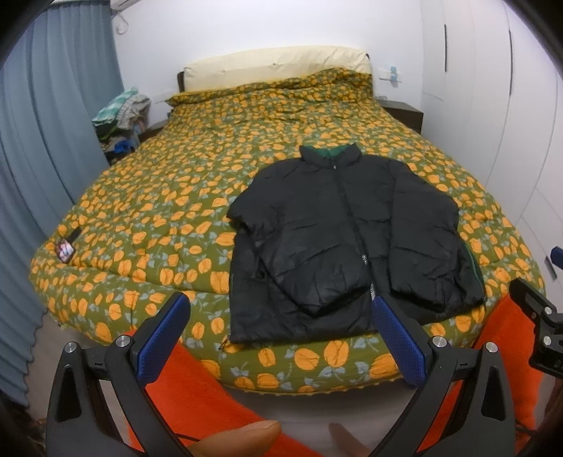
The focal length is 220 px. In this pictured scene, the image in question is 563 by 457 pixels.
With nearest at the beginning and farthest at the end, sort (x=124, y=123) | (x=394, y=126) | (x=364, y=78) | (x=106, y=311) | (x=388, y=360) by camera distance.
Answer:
(x=388, y=360) → (x=106, y=311) → (x=394, y=126) → (x=364, y=78) → (x=124, y=123)

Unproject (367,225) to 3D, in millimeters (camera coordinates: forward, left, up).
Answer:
(436, -189, 17)

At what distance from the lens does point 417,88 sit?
1.467 m

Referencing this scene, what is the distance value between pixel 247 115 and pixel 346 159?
0.892m

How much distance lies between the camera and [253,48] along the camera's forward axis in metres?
1.345

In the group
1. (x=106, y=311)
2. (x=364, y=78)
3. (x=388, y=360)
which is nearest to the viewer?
(x=388, y=360)

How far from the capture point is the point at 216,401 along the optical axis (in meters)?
0.217

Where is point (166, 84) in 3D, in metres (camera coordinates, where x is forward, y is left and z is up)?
(1.564, 1.123, 1.493)

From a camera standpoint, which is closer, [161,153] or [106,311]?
[106,311]

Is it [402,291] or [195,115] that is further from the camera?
[195,115]

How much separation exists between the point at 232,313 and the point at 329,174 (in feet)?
1.562

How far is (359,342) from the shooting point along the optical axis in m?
0.289

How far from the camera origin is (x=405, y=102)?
63.36 inches

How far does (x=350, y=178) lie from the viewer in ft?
1.945

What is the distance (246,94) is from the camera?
1389mm

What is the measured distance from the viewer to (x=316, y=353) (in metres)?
0.291

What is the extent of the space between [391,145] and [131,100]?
231.1 cm

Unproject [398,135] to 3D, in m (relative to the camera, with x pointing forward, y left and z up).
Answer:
(0.861, -0.579, 0.475)

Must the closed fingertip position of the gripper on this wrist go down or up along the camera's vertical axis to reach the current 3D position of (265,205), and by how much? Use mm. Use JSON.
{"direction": "up", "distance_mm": 99}

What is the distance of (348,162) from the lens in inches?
25.07

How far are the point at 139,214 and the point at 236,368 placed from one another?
560 millimetres

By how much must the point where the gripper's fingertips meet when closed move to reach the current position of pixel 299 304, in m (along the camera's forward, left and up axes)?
(0.180, -0.031, -0.072)

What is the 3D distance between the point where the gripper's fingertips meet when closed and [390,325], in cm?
7.0

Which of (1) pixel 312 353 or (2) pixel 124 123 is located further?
(2) pixel 124 123

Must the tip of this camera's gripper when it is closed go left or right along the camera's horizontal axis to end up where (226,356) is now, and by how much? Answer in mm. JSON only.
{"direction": "left", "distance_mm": 86}

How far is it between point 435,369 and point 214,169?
81.2 centimetres

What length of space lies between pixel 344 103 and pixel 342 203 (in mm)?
1230
